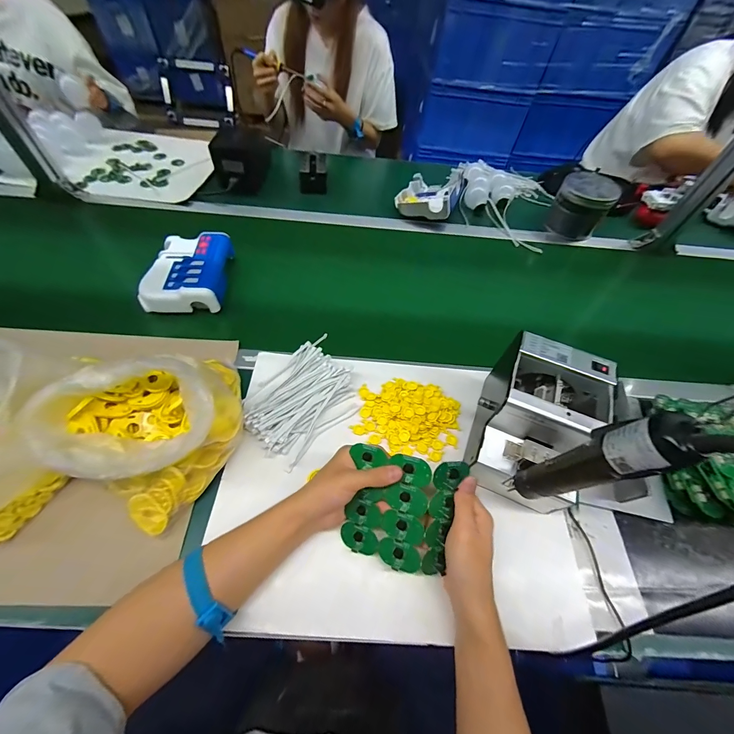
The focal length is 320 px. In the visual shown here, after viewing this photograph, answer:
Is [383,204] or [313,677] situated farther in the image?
[383,204]

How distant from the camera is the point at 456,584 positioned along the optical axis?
1.132ft

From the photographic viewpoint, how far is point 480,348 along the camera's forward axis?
42.62 inches

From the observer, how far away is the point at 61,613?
0.354 metres

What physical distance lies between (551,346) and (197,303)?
59.0cm

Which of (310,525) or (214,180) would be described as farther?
(214,180)

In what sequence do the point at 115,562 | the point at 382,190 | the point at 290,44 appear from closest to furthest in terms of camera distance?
the point at 115,562 < the point at 290,44 < the point at 382,190

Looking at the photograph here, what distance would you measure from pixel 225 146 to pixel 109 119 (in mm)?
700

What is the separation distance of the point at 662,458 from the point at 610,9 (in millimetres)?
2008

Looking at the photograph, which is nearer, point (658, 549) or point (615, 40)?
point (658, 549)

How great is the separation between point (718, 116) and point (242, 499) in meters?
1.502

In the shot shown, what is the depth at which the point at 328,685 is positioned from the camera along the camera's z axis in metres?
0.419

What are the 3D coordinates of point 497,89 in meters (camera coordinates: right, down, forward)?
(0.627, -1.332, 1.541)

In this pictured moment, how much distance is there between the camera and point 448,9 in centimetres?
132.9

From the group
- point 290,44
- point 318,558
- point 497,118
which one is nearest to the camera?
point 318,558

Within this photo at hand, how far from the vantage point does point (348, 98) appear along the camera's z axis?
41.05 inches

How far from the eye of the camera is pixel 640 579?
16.38 inches

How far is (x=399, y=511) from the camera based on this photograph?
1.240 feet

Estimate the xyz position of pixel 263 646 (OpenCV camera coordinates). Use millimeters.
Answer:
(-145, 392, 451)

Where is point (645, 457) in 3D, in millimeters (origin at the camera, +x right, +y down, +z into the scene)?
(203, 66, 234)

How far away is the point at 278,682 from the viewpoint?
41.5 cm

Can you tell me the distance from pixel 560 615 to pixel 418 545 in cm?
19.8

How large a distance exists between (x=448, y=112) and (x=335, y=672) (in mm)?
2123
